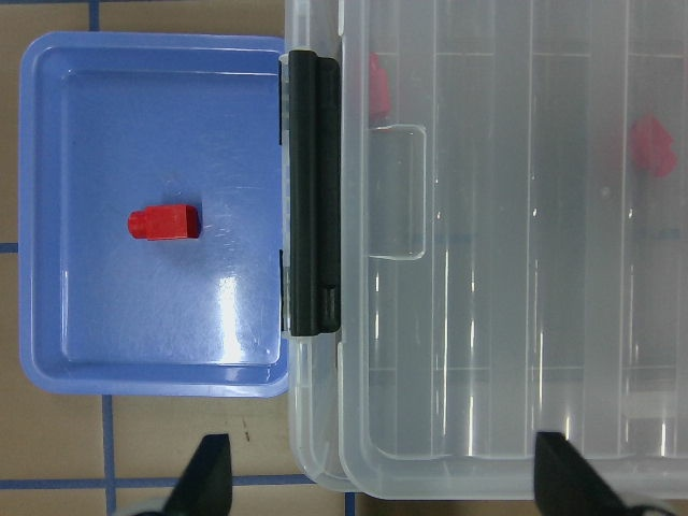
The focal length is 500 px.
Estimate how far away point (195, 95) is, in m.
0.482
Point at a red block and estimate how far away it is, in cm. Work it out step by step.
Position in the image: (165, 223)
Edges: (127, 222), (198, 222)
Apparent size = 198 - 127 = 71 px
Real size ≈ 6.3 cm
Depth = focal length * real size / apparent size = 500 * 6.3 / 71 = 44.4 cm
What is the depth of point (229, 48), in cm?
45.8
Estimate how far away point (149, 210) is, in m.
0.458
